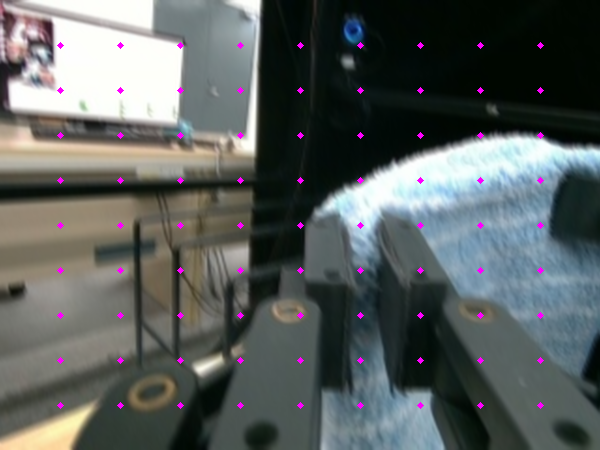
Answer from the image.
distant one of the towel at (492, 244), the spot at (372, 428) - the towel at (492, 244)
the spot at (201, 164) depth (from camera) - 155.0 centimetres
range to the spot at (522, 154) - 15.8 centimetres
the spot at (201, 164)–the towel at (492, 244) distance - 148.5 centimetres
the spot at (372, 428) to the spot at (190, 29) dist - 472.9 centimetres
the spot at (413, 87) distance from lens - 127.3 centimetres
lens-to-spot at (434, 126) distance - 121.9 centimetres
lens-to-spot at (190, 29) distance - 419.9 centimetres
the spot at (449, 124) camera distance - 118.1 centimetres
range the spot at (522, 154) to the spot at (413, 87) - 121.8 centimetres
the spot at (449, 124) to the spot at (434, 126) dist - 5.0 centimetres
